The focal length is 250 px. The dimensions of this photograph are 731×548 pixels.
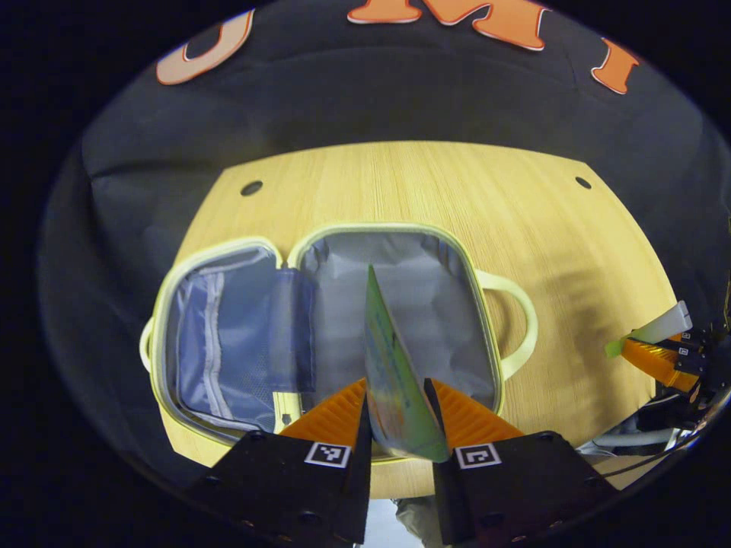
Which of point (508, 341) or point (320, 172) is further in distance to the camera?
point (320, 172)

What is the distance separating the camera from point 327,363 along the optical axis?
271 mm

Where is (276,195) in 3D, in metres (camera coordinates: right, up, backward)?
(-0.187, 0.179, -0.454)

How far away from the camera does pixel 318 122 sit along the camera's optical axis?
44.4cm

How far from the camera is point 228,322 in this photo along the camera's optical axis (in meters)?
0.28

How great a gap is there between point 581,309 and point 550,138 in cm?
52.2

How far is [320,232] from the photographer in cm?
31.1

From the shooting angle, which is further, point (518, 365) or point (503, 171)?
point (503, 171)

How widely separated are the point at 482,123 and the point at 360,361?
60.6 centimetres

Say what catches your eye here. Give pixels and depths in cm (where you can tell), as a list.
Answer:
- pale wooden table (560,227): 35.8 cm
- flat green sachet (393,364)
- pale-yellow fabric suitcase (324,326): 29.7 cm

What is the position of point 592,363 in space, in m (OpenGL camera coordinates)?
(0.337, -0.157, -0.224)

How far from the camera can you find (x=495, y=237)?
0.36 m

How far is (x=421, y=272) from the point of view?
0.33 m

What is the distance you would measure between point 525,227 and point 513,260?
96 mm

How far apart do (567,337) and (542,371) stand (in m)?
0.08

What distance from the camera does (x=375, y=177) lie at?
1.470 feet

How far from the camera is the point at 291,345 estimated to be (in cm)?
23.5

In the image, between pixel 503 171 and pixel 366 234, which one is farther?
pixel 503 171
